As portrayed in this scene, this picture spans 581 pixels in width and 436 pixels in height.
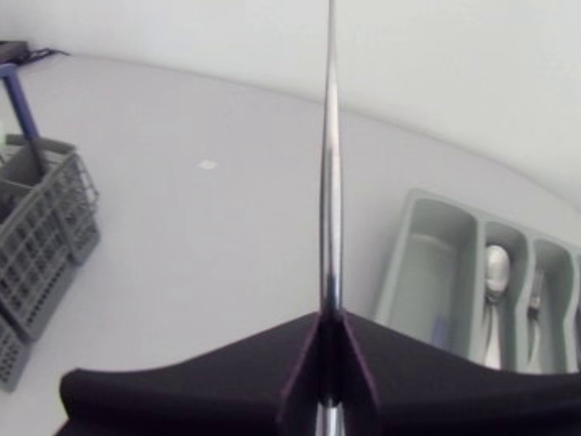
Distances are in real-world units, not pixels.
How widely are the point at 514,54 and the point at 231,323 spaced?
56.5cm

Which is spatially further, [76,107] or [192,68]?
[192,68]

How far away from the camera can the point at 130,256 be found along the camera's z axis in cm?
37.2

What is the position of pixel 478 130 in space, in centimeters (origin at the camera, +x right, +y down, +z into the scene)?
(32.9, -15.8, 58.5)

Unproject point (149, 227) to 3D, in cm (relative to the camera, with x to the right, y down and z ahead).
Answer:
(-16.2, 1.0, 40.6)

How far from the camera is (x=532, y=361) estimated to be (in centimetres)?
29.5

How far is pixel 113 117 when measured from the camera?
1.926ft

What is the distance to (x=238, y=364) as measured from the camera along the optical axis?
0.189 ft

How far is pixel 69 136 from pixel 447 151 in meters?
0.64

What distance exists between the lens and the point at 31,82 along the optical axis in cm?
71.3

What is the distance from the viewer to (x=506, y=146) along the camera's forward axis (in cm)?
57.8

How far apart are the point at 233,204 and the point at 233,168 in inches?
2.95

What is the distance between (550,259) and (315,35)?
0.52 metres

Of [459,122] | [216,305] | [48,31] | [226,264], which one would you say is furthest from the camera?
[48,31]

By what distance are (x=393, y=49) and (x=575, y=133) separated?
1.169 feet

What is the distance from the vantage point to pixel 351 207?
45.7 centimetres

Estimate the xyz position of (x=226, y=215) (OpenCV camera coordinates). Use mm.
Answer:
(-74, -3, 429)

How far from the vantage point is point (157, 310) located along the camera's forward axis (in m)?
0.33

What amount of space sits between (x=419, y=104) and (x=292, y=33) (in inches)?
10.34

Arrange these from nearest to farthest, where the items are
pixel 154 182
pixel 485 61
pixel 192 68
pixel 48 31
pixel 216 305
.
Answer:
pixel 216 305 → pixel 154 182 → pixel 485 61 → pixel 192 68 → pixel 48 31

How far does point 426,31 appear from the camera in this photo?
1.710ft

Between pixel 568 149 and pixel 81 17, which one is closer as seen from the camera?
pixel 568 149

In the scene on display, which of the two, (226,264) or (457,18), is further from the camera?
(457,18)
